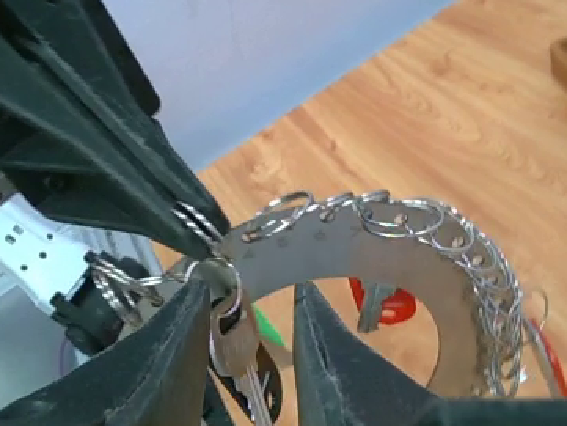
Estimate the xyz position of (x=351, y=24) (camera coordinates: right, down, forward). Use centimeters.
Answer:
(9.7, -27.1, 88.1)

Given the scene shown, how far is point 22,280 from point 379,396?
49.4cm

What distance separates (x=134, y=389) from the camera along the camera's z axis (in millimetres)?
82

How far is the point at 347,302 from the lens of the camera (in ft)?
1.966

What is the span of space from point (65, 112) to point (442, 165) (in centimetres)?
56.3

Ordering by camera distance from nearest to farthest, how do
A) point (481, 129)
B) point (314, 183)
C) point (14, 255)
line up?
point (14, 255) → point (481, 129) → point (314, 183)

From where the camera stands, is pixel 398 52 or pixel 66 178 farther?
pixel 398 52

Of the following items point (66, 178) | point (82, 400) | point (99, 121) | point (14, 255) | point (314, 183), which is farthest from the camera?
point (314, 183)

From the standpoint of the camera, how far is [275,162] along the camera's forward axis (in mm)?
786

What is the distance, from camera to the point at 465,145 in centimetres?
67.8

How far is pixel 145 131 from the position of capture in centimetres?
16.1

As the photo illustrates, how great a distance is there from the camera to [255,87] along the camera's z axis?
871 mm

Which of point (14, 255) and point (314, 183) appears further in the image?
point (314, 183)

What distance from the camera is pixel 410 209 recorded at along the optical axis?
18.7cm

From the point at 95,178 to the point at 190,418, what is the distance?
89mm

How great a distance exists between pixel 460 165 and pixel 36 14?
1.846 feet

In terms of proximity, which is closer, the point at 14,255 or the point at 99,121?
the point at 99,121

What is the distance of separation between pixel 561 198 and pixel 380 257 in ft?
1.518

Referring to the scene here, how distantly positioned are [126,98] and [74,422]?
0.113 m

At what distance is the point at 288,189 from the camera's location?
0.742m

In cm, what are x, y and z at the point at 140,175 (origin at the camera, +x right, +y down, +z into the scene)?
(-3.8, -1.0, 16.1)

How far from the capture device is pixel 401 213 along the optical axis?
0.186m

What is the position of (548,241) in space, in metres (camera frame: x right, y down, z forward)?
(0.244, 0.026, 0.562)
